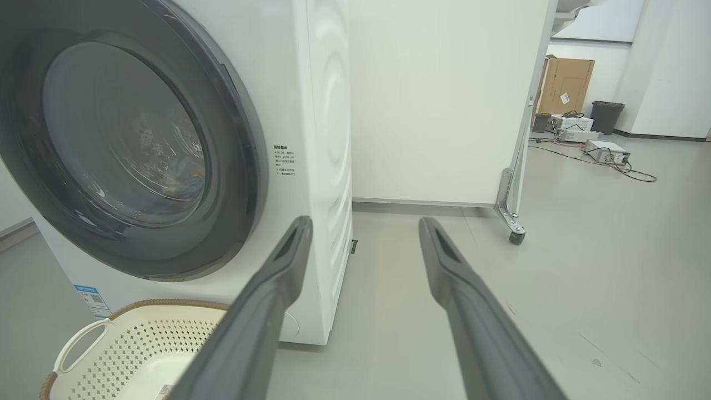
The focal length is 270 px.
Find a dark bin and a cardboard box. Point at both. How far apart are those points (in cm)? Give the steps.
Dark bin: at (605, 116), depth: about 235.7 cm
Cardboard box: at (566, 86), depth: about 239.5 cm
Difference across the image: about 43.9 cm
Depth difference = 239.5 - 235.7 = 3.8 cm
Straight-line distance = sqrt(difference across the image^2 + depth difference^2) = sqrt(43.9^2 + 3.8^2) = 44.1 cm
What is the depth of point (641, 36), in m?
2.318
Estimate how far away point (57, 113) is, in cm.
36.9
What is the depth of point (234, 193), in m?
0.373
